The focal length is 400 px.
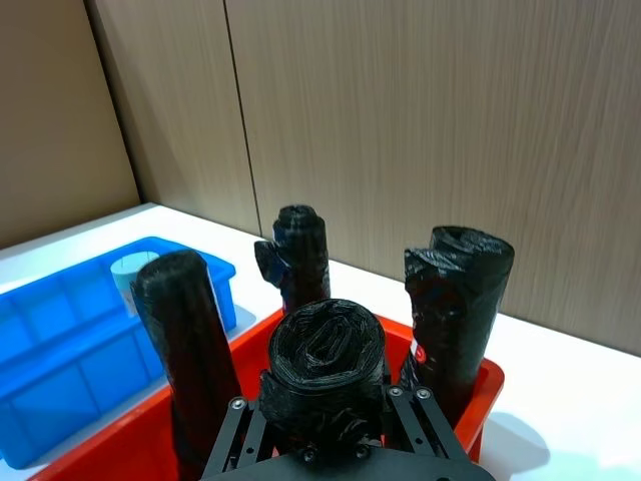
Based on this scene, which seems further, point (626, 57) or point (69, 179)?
point (69, 179)

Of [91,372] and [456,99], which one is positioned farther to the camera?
[456,99]

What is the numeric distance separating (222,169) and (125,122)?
32.7cm

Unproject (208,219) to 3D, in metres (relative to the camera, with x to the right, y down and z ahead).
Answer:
(-0.212, -0.041, 0.761)

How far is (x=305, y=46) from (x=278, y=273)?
1.020ft

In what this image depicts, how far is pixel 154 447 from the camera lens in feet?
0.832

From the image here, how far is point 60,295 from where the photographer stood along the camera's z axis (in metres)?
0.438

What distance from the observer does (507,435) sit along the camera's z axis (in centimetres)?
29.0

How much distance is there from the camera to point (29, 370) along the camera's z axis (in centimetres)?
40.3

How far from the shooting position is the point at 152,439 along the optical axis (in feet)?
0.826

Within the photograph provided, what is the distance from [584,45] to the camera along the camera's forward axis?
0.297 meters

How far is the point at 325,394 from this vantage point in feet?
0.378

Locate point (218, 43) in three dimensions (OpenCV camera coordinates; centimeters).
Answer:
(-14.3, -28.3, 56.3)

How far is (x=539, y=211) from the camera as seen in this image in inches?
14.24

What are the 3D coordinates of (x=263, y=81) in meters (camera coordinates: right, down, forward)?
(-0.074, -0.216, 0.534)

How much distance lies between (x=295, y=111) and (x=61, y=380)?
0.388m

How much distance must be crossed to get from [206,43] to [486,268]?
546 millimetres

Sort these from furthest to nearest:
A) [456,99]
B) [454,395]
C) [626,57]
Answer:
[456,99] → [626,57] → [454,395]

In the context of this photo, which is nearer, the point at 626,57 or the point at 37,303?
the point at 626,57

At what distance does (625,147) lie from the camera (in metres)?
0.303

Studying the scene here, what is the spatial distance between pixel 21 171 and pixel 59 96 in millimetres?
159

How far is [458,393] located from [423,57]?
1.007 feet

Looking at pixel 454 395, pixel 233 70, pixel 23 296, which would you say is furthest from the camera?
pixel 233 70
